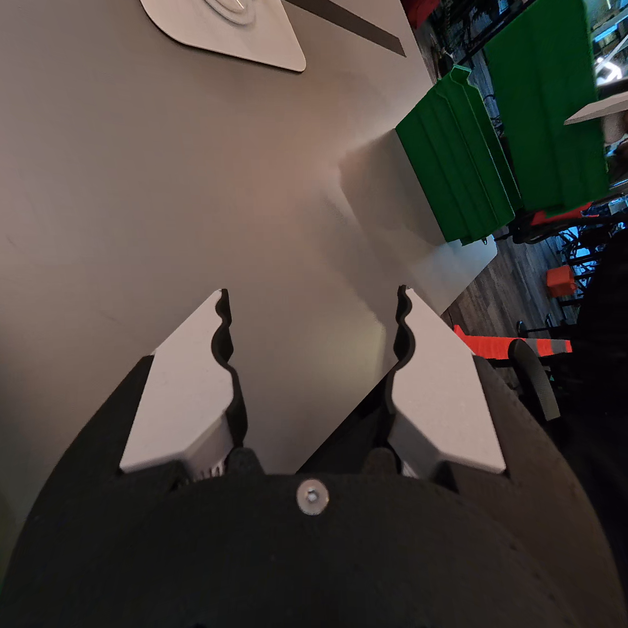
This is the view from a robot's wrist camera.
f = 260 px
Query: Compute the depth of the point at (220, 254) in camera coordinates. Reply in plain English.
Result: It's 0.264 meters away.
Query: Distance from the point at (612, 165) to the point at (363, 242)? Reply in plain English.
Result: Close to 1.317 meters.
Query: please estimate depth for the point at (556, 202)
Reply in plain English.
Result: Maybe 0.445 meters.
